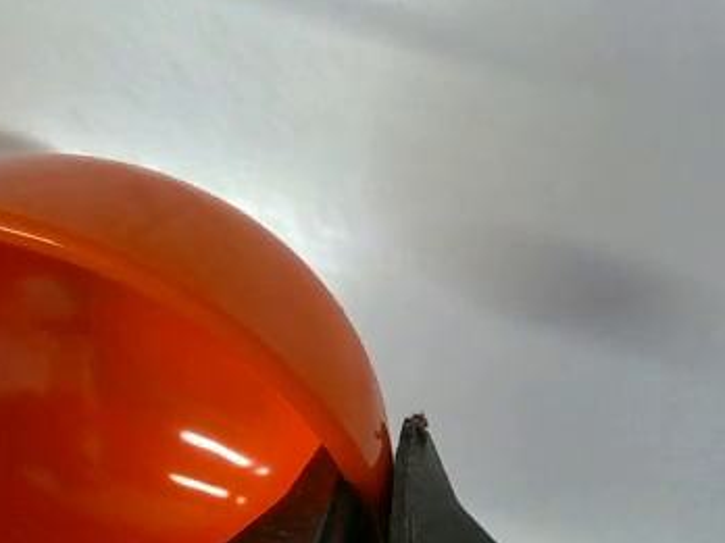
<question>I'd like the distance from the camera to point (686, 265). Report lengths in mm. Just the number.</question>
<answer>269</answer>
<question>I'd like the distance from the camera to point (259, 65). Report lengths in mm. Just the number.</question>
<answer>295</answer>
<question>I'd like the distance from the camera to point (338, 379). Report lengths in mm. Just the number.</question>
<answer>117</answer>
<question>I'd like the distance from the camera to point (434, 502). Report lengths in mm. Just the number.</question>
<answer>103</answer>
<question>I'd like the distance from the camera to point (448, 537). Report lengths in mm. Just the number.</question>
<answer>90</answer>
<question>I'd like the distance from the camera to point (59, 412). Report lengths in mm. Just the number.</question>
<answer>179</answer>
